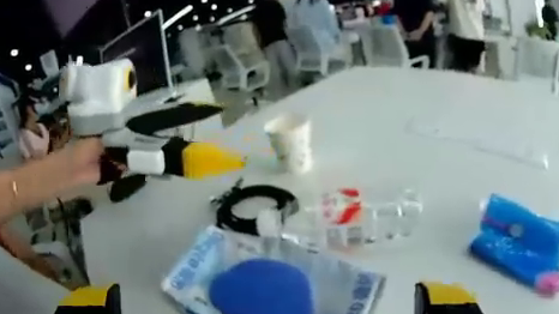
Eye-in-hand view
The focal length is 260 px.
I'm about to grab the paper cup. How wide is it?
approx. 58 millimeters

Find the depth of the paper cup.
approx. 358 millimeters

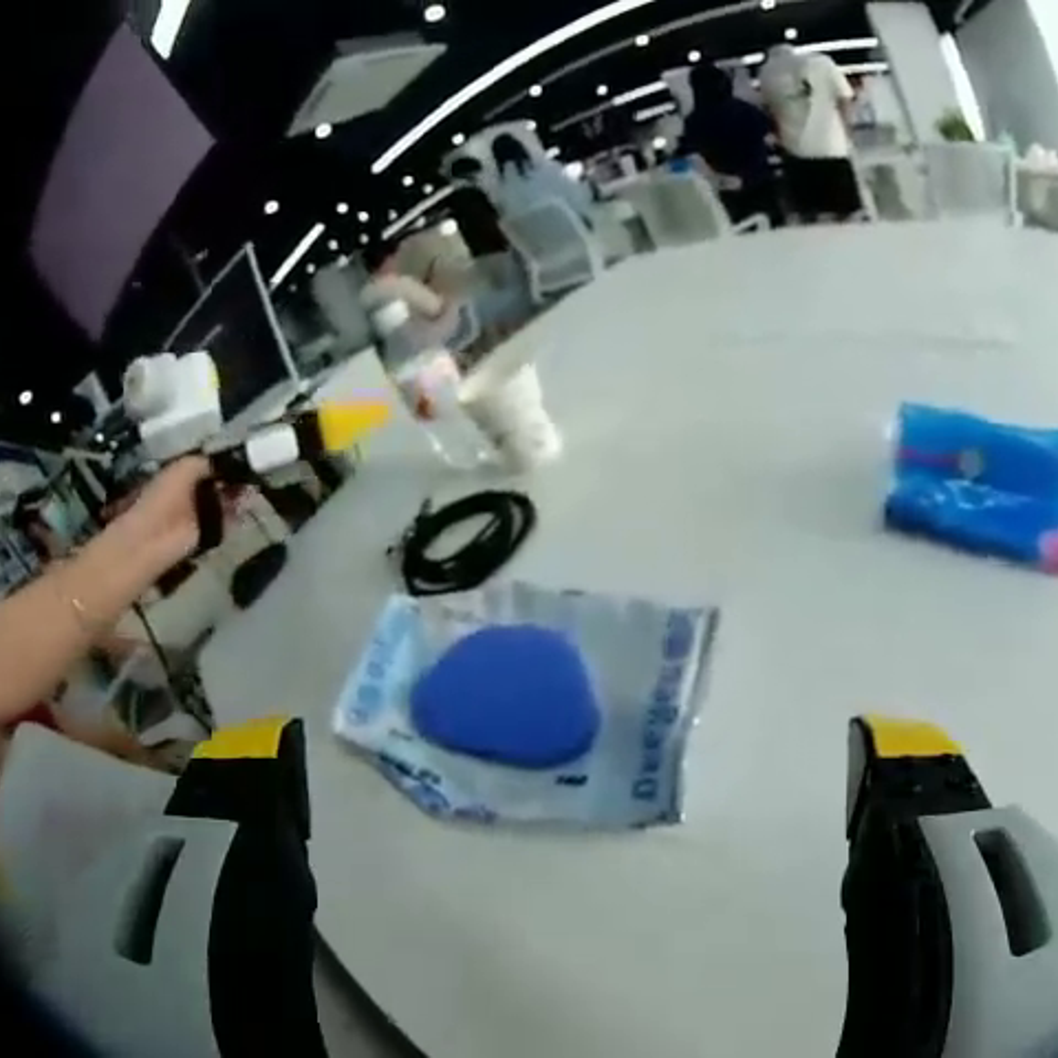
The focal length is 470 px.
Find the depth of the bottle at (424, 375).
approx. 387 millimeters

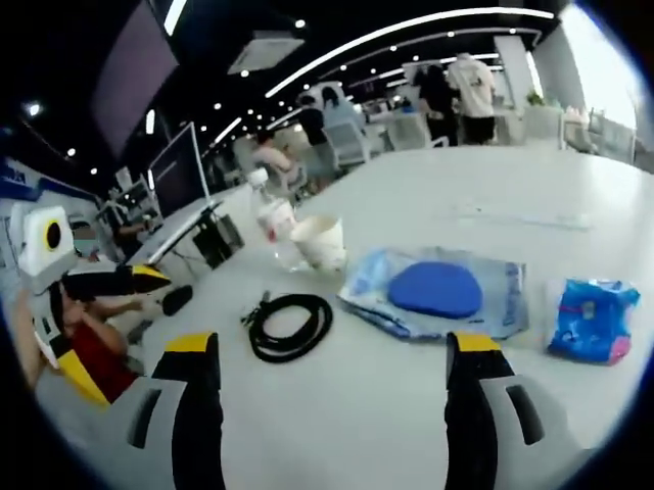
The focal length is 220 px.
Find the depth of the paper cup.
approx. 267 millimeters

